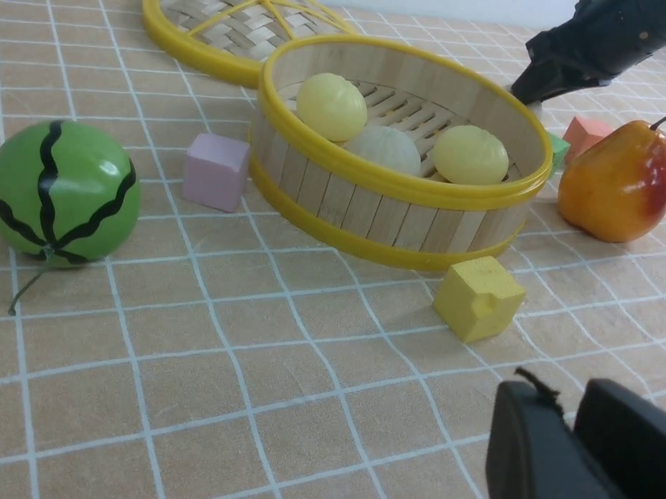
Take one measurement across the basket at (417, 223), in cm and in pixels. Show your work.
Actual size: about 19.4 cm
Edges: (258, 109), (532, 200)
Apparent size = sqrt((532 - 258)^2 + (200 - 109)^2) = 289 px
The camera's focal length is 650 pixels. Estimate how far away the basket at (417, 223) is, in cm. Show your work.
Distance from the camera = focal length * actual size / apparent size = 650 * 19.4 / 289 = 43.6 cm
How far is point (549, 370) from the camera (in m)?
0.394
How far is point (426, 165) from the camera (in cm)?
47.7
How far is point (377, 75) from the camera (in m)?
0.565
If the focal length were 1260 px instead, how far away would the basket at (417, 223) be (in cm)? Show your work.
Distance from the camera = focal length * actual size / apparent size = 1260 * 19.4 / 289 = 84.6 cm
